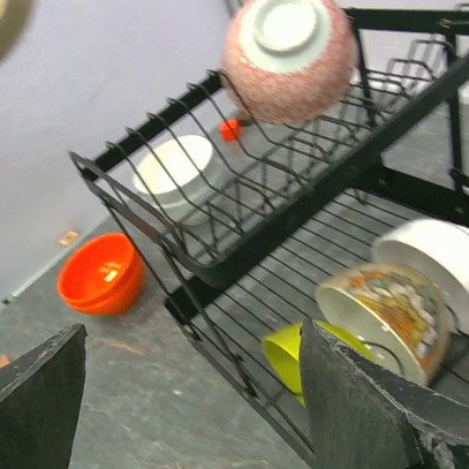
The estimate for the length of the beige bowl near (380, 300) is 0.10 m.
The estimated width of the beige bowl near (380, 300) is 0.07 m.
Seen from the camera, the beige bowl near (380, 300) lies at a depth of 0.37 m.
